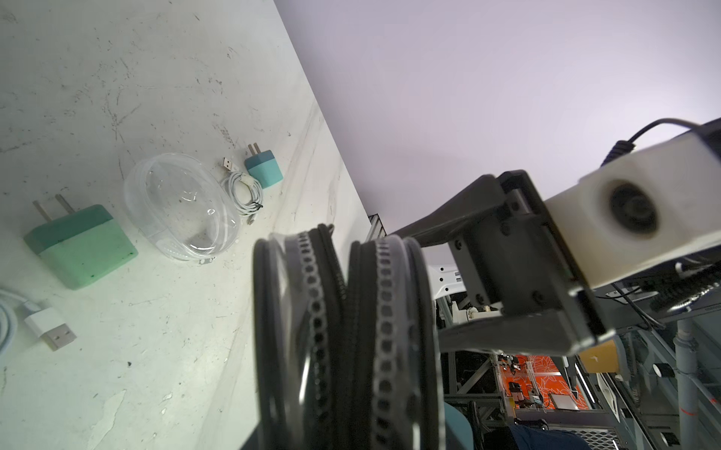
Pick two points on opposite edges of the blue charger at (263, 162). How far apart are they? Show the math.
Actual span ≈ 4.3 cm
Edges: (248, 171), (274, 157)
Span in pixels = √((274 − 248)² + (171 − 157)²) = 30 px
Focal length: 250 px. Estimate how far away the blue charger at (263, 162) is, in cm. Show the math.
Depth = focal length × actual span / span in pixels = 250 × 4.3 / 30 = 35.8 cm
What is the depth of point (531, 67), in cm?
55.1
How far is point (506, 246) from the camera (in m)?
0.162
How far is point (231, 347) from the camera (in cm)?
28.2
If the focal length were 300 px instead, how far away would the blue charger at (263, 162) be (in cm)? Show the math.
Depth = focal length × actual span / span in pixels = 300 × 4.3 / 30 = 43.0 cm
